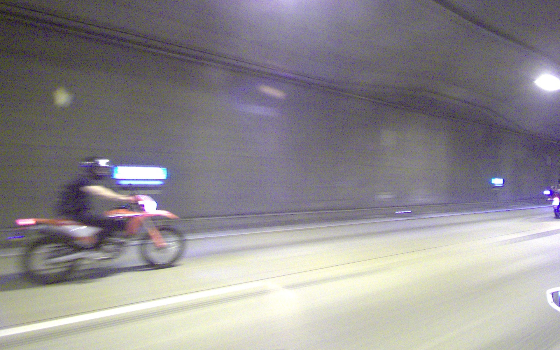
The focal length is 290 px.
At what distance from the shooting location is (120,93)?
7620 millimetres

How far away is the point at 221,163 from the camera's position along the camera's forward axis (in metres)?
9.11

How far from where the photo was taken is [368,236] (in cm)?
735

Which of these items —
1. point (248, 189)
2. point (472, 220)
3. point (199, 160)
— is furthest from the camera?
point (472, 220)

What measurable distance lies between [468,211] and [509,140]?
10.3 m

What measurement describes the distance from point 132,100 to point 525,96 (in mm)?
19026

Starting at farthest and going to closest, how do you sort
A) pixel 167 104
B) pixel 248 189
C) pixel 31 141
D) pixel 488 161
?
pixel 488 161 > pixel 248 189 > pixel 167 104 > pixel 31 141

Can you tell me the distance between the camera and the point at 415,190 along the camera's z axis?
14575mm

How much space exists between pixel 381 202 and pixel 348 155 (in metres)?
2.92

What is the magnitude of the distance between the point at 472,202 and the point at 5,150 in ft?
65.3

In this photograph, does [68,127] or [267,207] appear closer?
[68,127]

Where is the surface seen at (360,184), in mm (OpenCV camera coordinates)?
(3364, 306, 12387)

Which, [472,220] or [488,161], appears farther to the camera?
[488,161]

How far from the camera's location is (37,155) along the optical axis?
6784 millimetres

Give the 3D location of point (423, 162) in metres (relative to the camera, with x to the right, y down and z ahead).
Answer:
(7.27, -0.75, 14.78)

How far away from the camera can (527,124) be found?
64.4 feet

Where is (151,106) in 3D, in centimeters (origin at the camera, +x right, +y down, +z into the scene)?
(-364, -189, 800)

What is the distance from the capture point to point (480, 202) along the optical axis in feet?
55.4

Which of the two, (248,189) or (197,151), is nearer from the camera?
(197,151)

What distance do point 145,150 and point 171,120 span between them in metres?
1.11

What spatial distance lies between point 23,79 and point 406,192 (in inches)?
573

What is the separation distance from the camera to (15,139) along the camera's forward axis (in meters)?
6.59

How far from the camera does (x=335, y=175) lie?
11.7m
